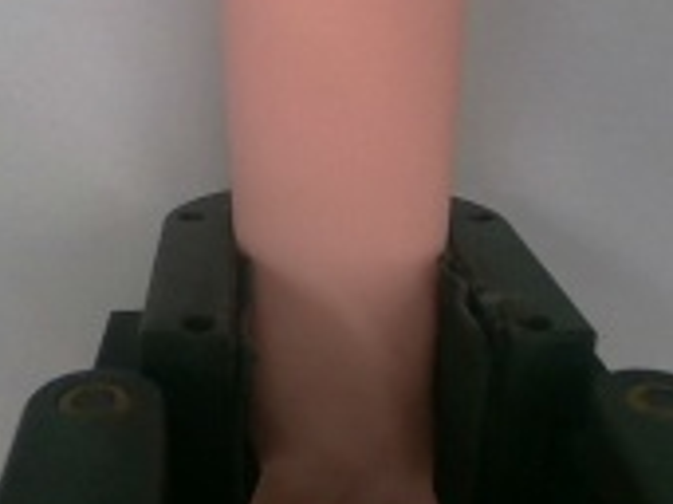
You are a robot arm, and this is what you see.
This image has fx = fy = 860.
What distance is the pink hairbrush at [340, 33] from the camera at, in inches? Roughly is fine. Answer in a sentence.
The range from the camera to the pink hairbrush at [340, 33] is 3 in.
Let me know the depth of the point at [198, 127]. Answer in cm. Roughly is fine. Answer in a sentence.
The point at [198, 127] lies at roughly 11 cm from the camera.
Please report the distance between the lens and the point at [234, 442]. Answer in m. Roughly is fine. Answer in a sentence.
The range from the camera to the point at [234, 442] is 0.07 m.
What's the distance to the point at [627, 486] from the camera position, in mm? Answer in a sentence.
The distance between the lens and the point at [627, 486] is 64 mm.
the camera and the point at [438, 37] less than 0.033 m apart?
no
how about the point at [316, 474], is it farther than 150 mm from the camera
no
